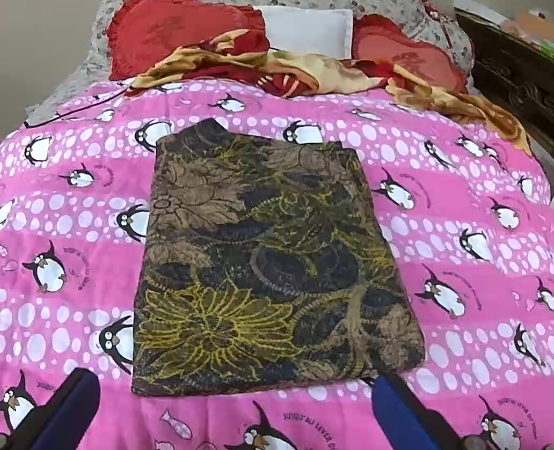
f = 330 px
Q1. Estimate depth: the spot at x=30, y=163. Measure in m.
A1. I'd say 0.369 metres.

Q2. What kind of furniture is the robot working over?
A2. It is working over a bed with a pink cover and pillows.

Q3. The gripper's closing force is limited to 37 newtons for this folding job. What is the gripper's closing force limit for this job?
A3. 37 newtons

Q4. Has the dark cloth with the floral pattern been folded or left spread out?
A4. It has been folded into a neat, flat shape.

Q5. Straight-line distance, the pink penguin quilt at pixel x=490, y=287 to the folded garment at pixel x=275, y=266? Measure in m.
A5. Somewhere around 0.237 metres.

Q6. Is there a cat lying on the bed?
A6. No, there is no cat on the bed.

